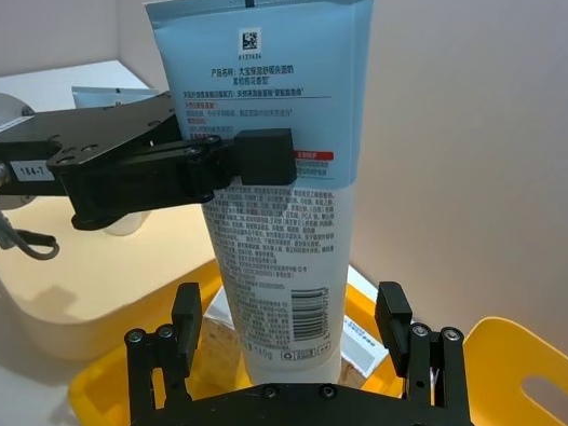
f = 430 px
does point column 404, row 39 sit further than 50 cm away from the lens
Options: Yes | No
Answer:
No
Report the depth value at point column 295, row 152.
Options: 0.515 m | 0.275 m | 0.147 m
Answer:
0.147 m
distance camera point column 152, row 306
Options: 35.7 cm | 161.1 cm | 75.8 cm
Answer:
35.7 cm
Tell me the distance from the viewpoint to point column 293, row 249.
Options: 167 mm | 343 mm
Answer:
167 mm
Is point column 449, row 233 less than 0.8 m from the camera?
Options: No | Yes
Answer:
Yes
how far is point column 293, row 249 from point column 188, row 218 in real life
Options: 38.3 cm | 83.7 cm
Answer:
38.3 cm
